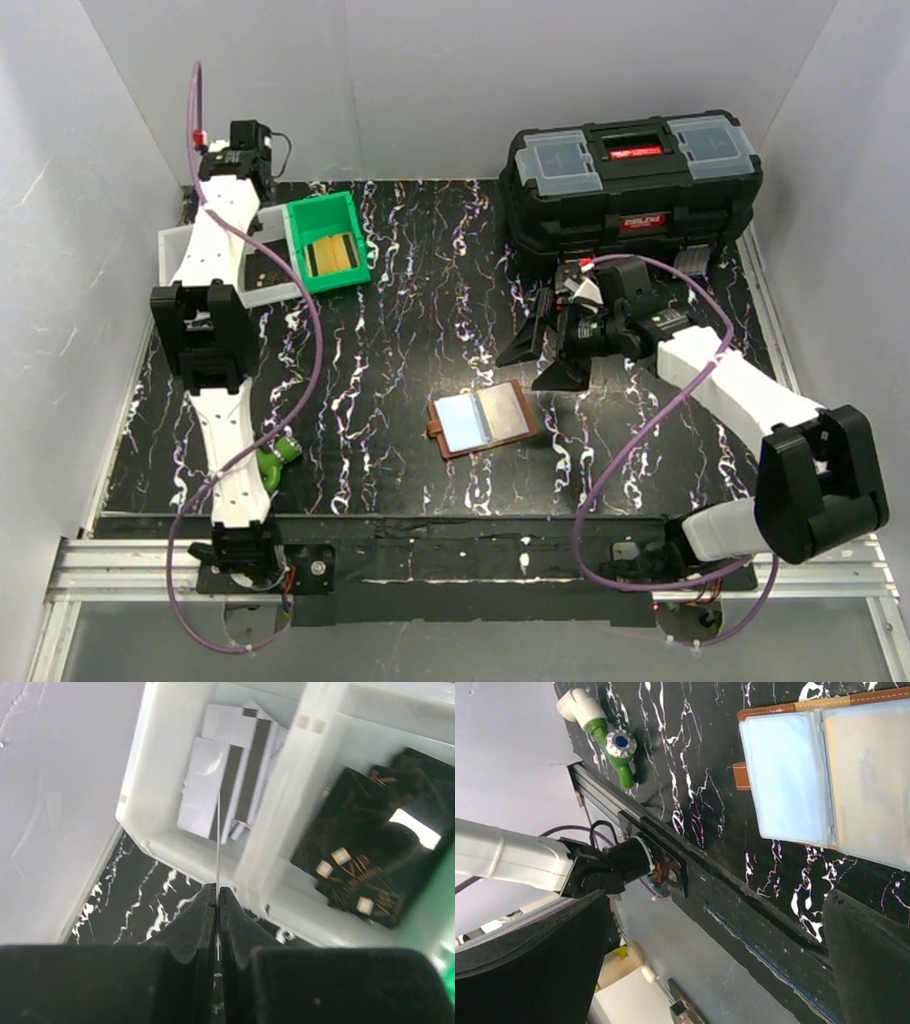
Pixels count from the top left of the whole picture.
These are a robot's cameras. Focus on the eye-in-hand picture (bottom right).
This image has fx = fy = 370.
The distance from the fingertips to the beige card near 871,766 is 12.4 cm.
